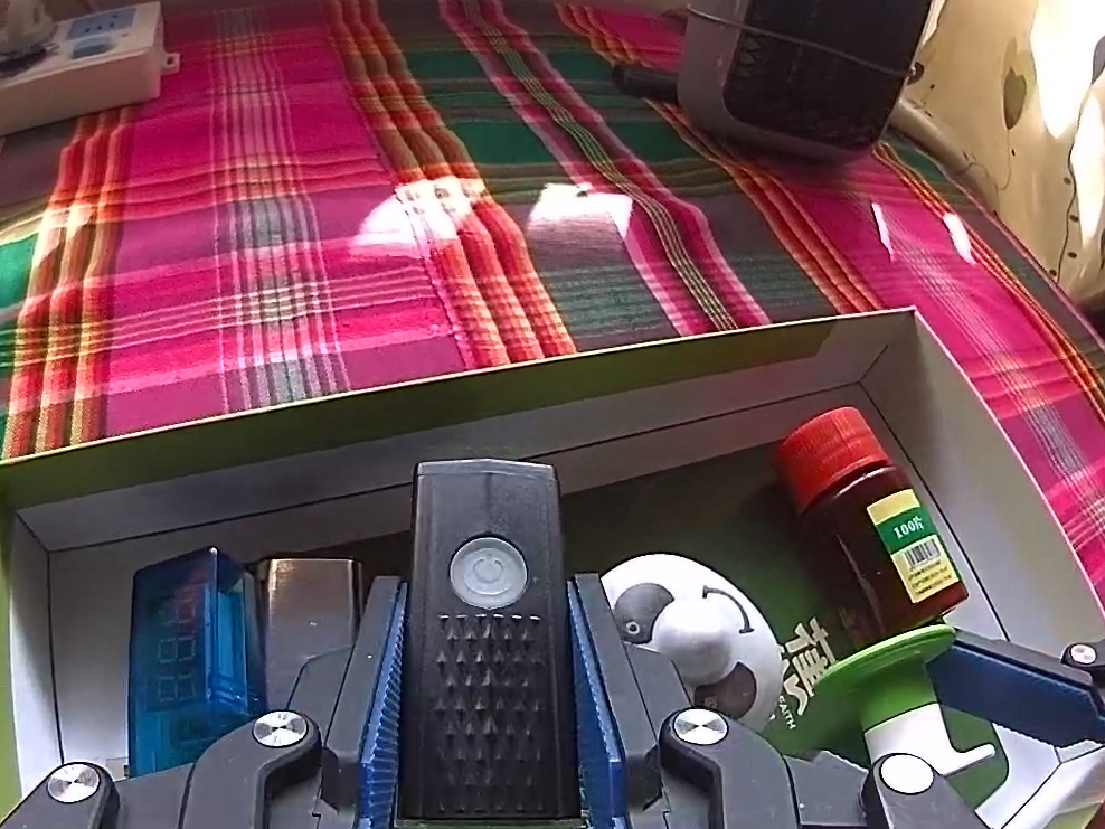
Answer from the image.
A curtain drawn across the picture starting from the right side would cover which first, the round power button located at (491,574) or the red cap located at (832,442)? the red cap
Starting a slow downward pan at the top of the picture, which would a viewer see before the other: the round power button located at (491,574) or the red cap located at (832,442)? the red cap
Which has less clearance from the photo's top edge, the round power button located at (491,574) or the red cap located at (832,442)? the red cap
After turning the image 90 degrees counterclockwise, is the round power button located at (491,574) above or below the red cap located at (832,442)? below
